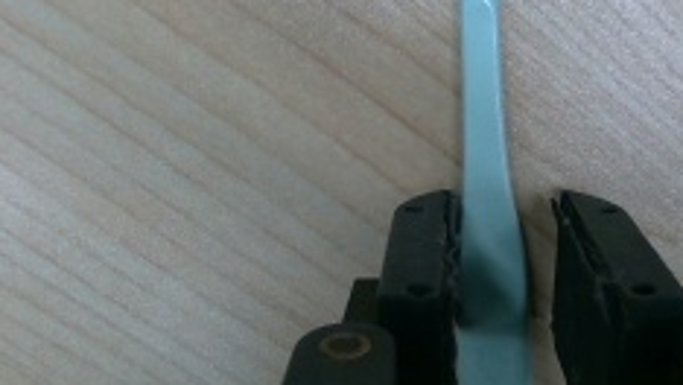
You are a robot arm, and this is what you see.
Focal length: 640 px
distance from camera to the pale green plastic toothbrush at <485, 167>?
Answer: Approx. 10 centimetres.
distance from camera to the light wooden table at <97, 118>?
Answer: Approx. 12 centimetres.
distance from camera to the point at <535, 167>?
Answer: Approx. 10 centimetres.
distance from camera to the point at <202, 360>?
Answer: Approx. 12 centimetres.
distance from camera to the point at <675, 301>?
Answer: Approx. 6 centimetres.
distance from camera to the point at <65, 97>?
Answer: Approx. 12 centimetres.
